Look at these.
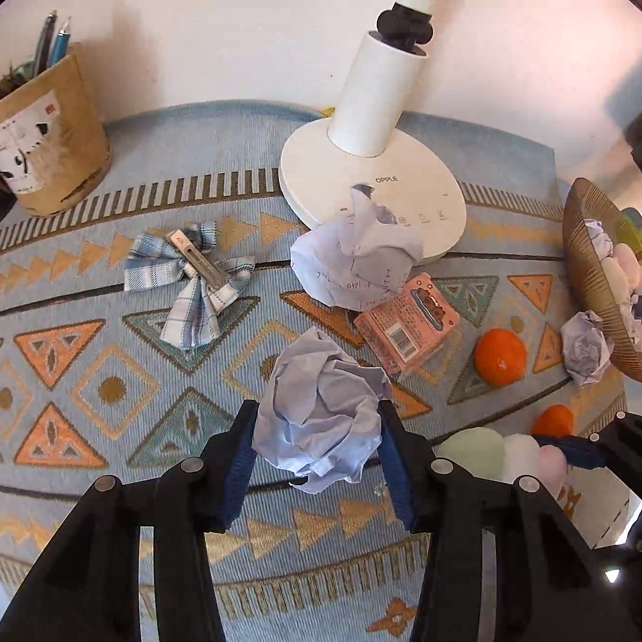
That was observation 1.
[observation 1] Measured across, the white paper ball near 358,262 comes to 5.3 cm.
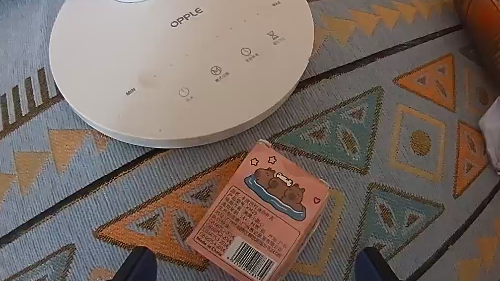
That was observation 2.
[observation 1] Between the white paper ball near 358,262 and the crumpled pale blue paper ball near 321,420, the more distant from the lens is the white paper ball.
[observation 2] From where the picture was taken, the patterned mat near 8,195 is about 12.7 cm away.
